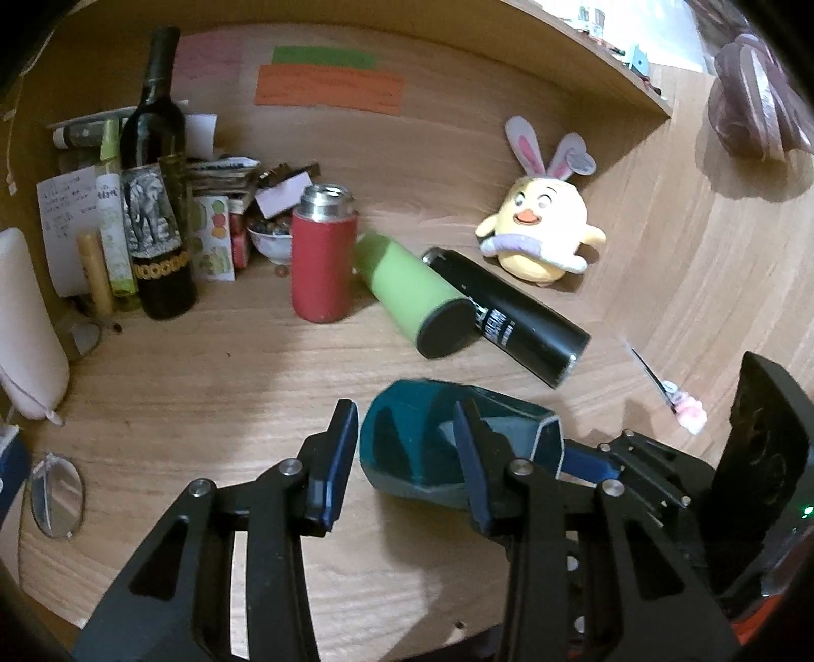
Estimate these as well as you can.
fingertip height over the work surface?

The drop is 3 in.

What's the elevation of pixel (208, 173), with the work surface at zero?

It's 5 in up.

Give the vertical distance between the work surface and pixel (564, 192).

It's 6 in up.

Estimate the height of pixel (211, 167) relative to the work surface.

Its height is 6 in.

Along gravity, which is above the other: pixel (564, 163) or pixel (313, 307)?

It's pixel (564, 163).

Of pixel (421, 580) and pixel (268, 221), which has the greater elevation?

It's pixel (268, 221).

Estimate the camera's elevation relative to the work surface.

The camera is at 7 in.

